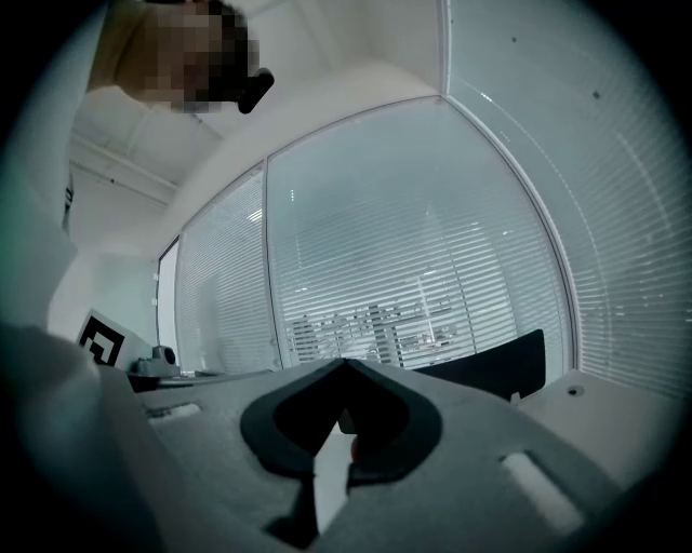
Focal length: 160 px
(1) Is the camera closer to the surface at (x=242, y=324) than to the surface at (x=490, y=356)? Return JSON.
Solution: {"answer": false}
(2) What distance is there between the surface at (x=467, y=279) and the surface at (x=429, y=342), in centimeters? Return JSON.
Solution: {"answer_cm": 23.8}
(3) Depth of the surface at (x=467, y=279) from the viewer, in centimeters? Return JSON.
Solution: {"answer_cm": 45.9}
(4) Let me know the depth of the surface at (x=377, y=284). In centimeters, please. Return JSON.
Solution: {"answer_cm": 54.5}
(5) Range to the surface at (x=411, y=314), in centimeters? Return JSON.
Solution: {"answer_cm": 49.7}
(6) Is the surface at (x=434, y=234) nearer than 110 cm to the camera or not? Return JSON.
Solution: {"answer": true}
